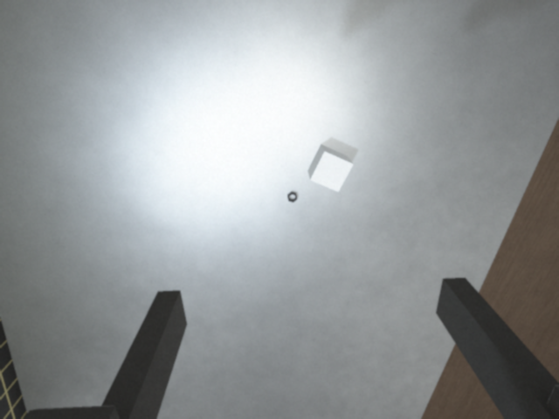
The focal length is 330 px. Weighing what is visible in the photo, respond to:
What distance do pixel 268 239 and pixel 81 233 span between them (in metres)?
0.274

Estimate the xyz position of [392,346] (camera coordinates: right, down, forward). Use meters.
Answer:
(0.199, 0.242, 0.578)

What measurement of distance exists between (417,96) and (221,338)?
48.0 centimetres

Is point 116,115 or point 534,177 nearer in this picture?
point 116,115

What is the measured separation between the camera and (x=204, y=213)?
1.545 ft

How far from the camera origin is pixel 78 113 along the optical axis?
1.357ft

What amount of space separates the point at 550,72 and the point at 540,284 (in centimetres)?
133.9

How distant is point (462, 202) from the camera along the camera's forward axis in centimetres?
46.6

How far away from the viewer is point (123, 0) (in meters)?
0.365

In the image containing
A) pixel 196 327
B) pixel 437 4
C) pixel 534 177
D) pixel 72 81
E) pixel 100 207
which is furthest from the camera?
pixel 534 177

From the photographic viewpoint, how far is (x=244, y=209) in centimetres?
46.9

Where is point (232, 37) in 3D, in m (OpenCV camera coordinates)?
(-0.054, -0.199, 0.380)

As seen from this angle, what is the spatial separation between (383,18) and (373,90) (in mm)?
77

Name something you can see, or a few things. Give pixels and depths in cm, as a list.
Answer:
- nut [292,200]: 45.8 cm
- block [329,168]: 40.3 cm

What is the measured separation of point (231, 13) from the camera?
0.370 m

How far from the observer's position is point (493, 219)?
1.568 feet

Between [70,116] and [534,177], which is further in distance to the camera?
[534,177]

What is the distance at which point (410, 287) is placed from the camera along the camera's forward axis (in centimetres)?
52.6
